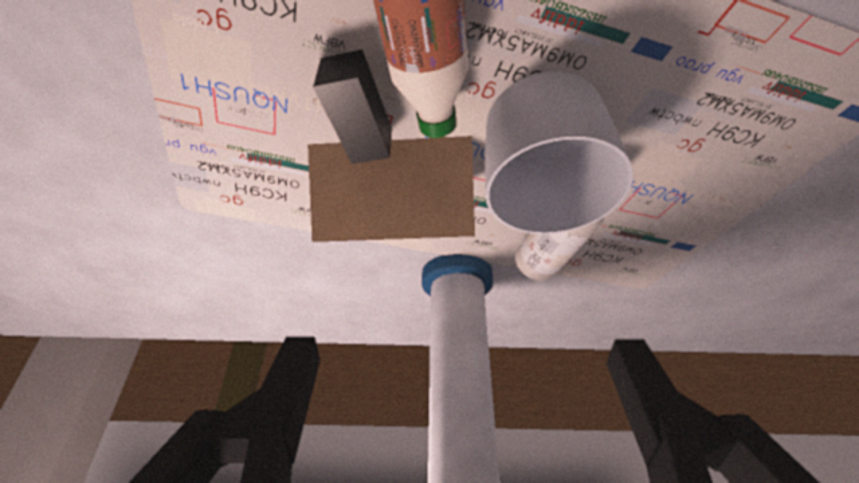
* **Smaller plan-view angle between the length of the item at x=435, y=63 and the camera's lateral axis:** 82 deg
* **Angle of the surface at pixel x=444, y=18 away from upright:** 54 deg
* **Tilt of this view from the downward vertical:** 54 deg
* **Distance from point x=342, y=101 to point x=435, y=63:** 7.9 cm
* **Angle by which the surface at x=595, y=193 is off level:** 87 deg
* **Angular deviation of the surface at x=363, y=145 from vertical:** 90 deg
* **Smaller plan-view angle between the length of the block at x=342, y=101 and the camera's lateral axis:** 77 deg
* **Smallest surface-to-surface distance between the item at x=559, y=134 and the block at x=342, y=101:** 7.6 cm
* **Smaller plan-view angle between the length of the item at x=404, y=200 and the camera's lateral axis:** 4 deg
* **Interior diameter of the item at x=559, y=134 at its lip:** 10.0 cm
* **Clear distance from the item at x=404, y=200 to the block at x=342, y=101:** 0.7 cm
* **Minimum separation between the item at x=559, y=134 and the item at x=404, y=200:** 1.3 cm
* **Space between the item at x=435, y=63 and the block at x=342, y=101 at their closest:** 2.1 cm
